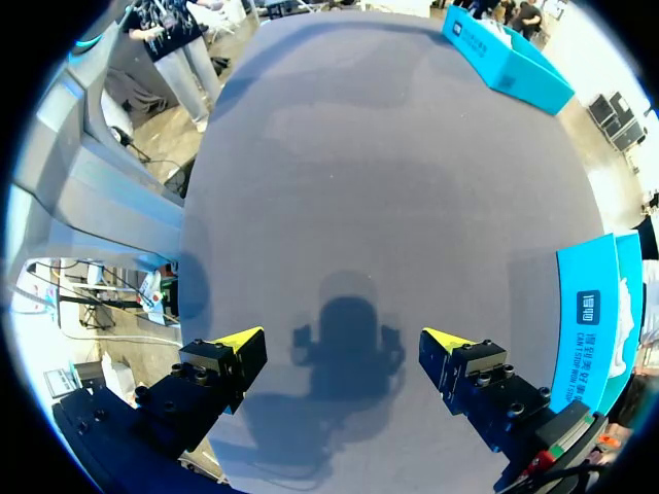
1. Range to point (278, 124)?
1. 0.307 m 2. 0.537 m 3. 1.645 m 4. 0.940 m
1.
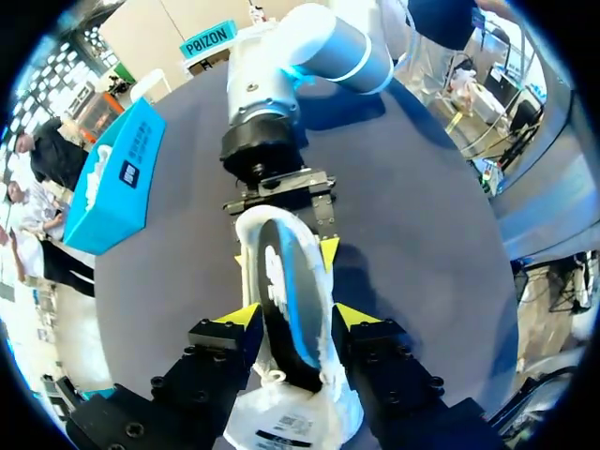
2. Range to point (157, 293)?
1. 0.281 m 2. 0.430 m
1.
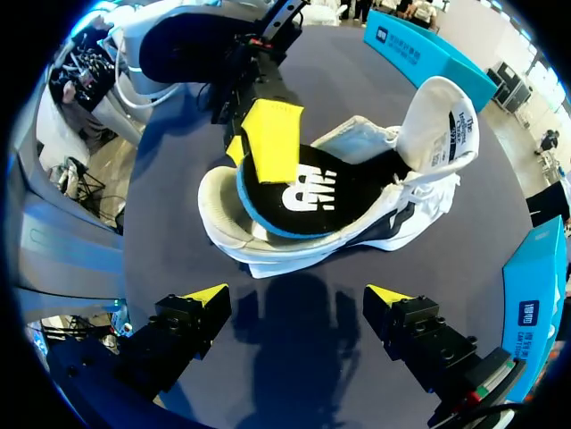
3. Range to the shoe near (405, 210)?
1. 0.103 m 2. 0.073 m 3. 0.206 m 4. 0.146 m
4.
